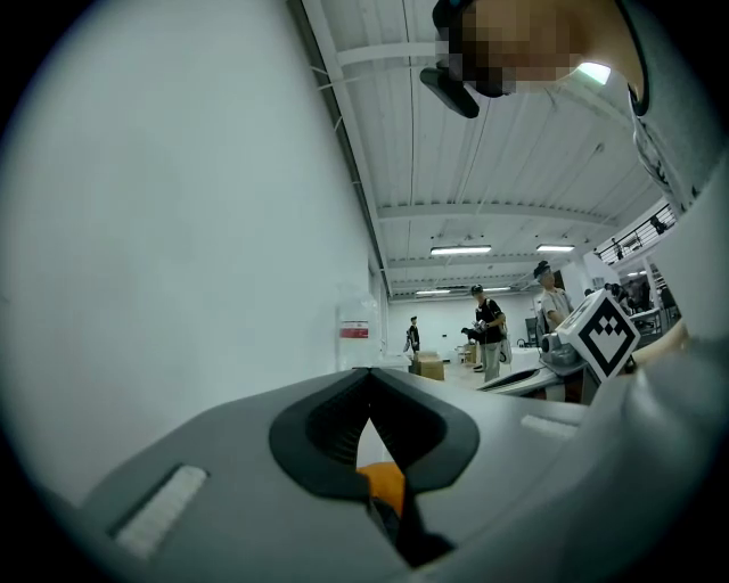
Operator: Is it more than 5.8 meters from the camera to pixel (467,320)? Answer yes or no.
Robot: No
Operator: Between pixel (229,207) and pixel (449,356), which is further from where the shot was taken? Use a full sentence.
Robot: Of pixel (449,356) and pixel (229,207), the more distant from the viewpoint is pixel (449,356).
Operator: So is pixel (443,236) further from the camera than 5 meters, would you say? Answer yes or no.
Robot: No
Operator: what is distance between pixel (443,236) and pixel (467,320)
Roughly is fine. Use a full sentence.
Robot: distance from pixel (443,236) to pixel (467,320) is roughly 2.9 meters
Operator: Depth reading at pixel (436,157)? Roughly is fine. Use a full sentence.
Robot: The depth of pixel (436,157) is 1.6 meters.
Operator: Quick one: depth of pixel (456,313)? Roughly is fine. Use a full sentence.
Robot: Along the camera's viewing axis, pixel (456,313) is 4.6 meters out.
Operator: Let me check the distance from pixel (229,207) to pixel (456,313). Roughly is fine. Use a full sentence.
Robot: The distance separating pixel (229,207) and pixel (456,313) is roughly 5.3 meters.
